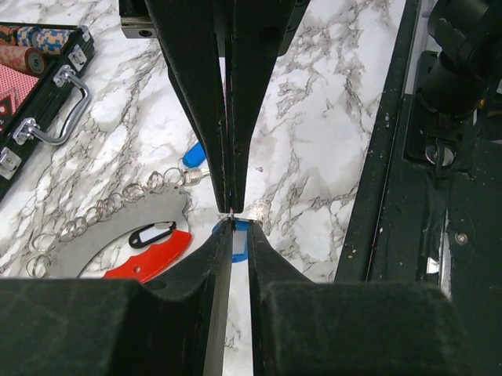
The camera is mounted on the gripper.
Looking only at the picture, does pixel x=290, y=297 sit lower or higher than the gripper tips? lower
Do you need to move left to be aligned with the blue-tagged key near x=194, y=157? yes
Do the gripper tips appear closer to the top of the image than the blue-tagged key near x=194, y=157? no
